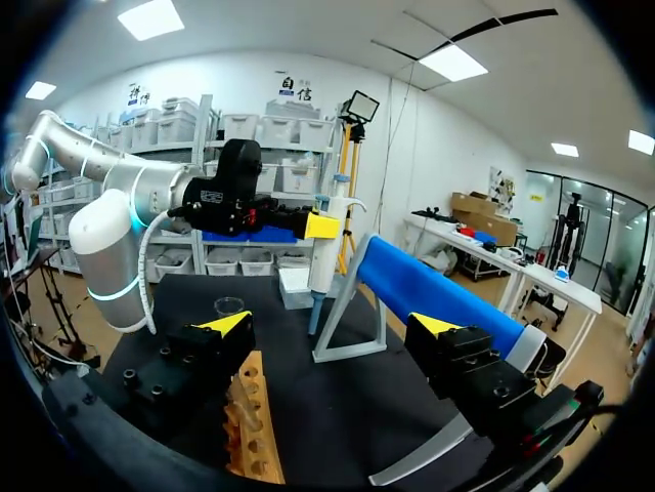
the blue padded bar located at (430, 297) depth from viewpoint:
7.9 inches.
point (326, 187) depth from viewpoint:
86.6 inches.
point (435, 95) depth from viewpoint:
95.4 inches.
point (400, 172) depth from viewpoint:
102.3 inches.
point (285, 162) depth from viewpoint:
63.9 inches.
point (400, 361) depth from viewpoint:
15.7 inches.
